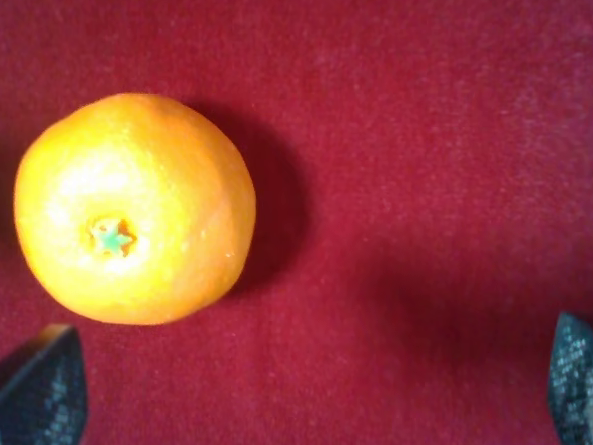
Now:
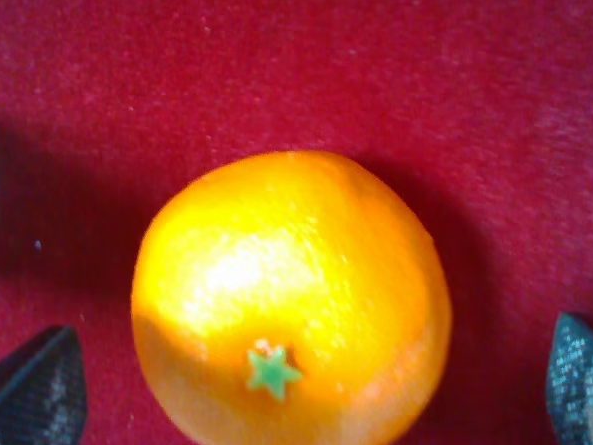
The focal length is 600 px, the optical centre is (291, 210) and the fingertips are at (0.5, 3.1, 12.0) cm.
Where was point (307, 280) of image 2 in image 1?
[124, 172]
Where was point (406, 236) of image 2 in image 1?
[201, 139]
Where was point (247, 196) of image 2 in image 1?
[81, 123]
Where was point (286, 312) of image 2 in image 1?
[114, 196]
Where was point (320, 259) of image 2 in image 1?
[132, 156]
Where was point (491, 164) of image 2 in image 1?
[288, 96]
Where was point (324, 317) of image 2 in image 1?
[140, 196]
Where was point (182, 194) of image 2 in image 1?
[42, 134]
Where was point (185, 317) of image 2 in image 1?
[45, 213]
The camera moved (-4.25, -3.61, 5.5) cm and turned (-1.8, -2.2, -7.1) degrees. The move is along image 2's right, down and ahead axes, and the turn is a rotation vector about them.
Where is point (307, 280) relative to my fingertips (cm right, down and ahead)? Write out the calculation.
Match in image 1: (124, 172)
Lens distortion: small
Without the rotation = (124, 172) rotated by (1.8, 2.2, 7.1) degrees = (155, 135)
Shift in x = 155 - 307 = -152 px
Pixels from centre = 155 - 291 = -136 px
Depth = (focal length * move right - pixels from centre * move ahead) / shift = (600 * (-4.25) - (-136) * 5.5) / (-152) = (-2550 - (-748)) / (-152) = -1802 / (-152) = 11.9 cm
Right of the camera = (x - centre x) * depth / focal length = (307 - 291) * 11.9 / 600 = 0.3 cm
Down from the camera = (y - centre y) * depth / focal length = (280 - 210) * 11.9 / 600 = 1.4 cm
From the fingertips = (right, down, depth) - fingertips = (0.3, 1.4, 11.9) - (0.5, 3.1, 12.0) = (-0.2, -1.7, -0.1) cm
Between the fingers? maybe
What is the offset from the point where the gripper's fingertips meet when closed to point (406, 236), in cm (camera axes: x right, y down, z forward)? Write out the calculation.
Match in image 1: (201, 139)
Lens distortion: small
Without the rotation = (201, 139) rotated by (1.8, 2.2, 7.1) degrees = (235, 111)
Shift in x = 235 - 406 = -171 px
Pixels from centre = 235 - 291 = -56 px
Depth = (focal length * move right - pixels from centre * move ahead) / shift = (600 * (-4.25) - (-56) * 5.5) / (-171) = (-2550 - (-308)) / (-171) = -2242 / (-171) = 13.1 cm
Right of the camera = (x - centre x) * depth / focal length = (406 - 291) * 13.1 / 600 = 2.5 cm
Down from the camera = (y - centre y) * depth / focal length = (236 - 210) * 13.1 / 600 = 0.6 cm
From the fingertips = (right, down, depth) - fingertips = (2.5, 0.6, 13.1) - (0.5, 3.1, 12.0) = (2.0, -2.5, 1.1) cm
Between the fingers? no
